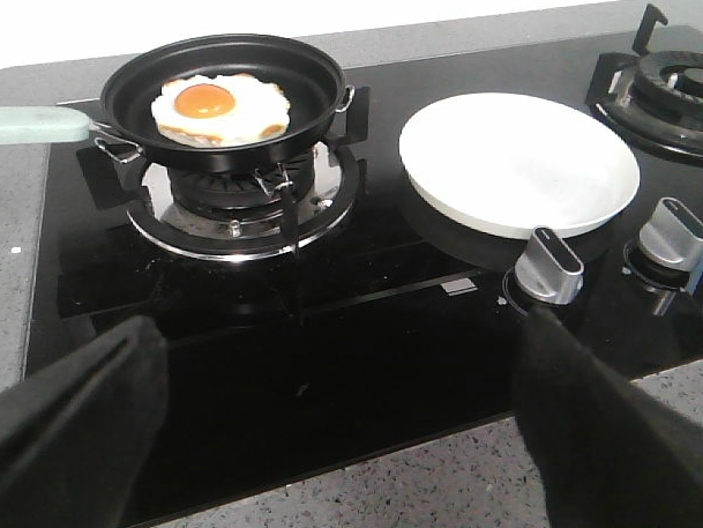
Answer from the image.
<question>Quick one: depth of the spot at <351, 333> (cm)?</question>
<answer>The spot at <351, 333> sits about 34.5 cm away.</answer>
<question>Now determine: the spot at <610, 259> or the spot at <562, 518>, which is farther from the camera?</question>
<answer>The spot at <610, 259> lies farther out.</answer>
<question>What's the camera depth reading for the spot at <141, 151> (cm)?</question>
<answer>Its depth is about 35.4 cm.</answer>
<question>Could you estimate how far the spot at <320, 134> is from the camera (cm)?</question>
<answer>36.8 cm from the camera.</answer>
